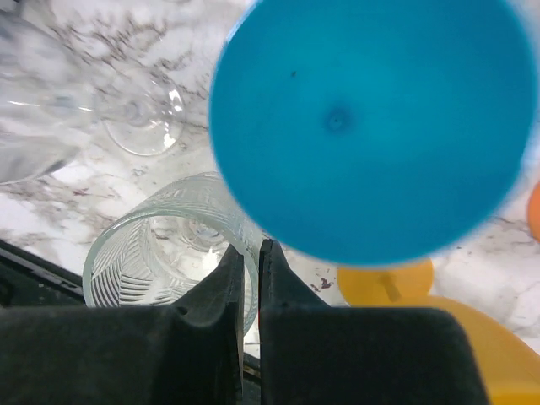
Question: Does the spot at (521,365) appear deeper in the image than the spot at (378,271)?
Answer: no

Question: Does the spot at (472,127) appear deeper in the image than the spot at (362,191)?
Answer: no

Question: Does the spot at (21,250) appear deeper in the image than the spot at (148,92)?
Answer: yes

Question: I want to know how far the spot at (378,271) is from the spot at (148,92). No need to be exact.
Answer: around 23 centimeters

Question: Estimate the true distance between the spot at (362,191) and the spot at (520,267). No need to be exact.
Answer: around 20 centimeters

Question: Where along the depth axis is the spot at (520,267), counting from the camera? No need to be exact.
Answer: around 25 centimeters

